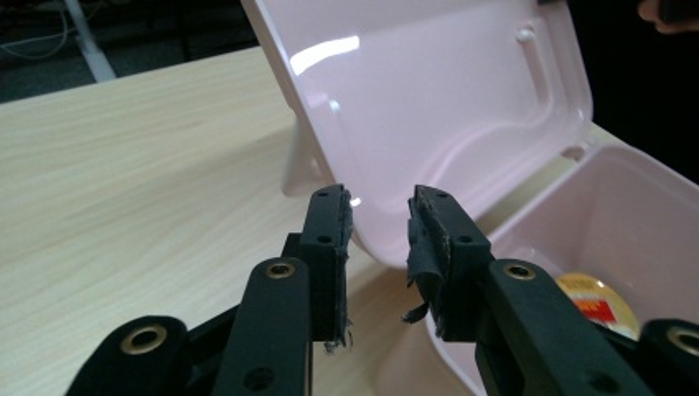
> What's the distance from my viewpoint to the lid at (x=429, y=108)? [inches] Return JSON.
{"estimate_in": 8.2}
> Please identify which of pixel (x=564, y=302) and pixel (x=464, y=195) is nearest the camera. Return JSON.
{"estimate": "pixel (x=564, y=302)"}
> Who is nearer to the camera, pixel (x=243, y=136) or pixel (x=653, y=278)? Return JSON.
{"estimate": "pixel (x=653, y=278)"}
> Camera-to-pixel (x=238, y=70) range? [inches] Return JSON.
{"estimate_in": 17.9}
